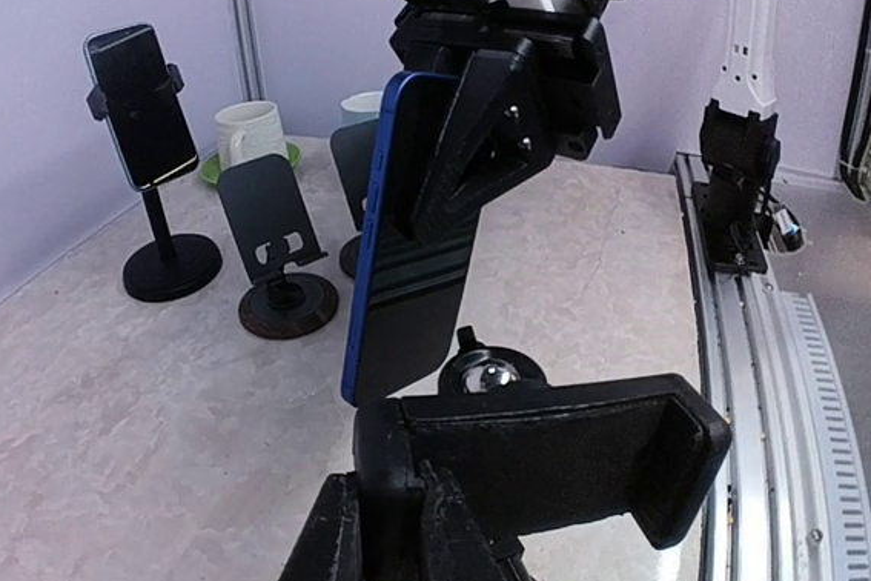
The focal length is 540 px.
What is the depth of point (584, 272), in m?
0.506
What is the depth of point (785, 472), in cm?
27.4
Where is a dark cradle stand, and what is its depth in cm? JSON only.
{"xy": [169, 268], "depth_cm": 54.3}
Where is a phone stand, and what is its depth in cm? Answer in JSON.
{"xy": [284, 306], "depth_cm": 48.0}
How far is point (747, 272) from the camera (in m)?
0.468
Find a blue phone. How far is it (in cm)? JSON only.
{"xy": [407, 280], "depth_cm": 22.8}
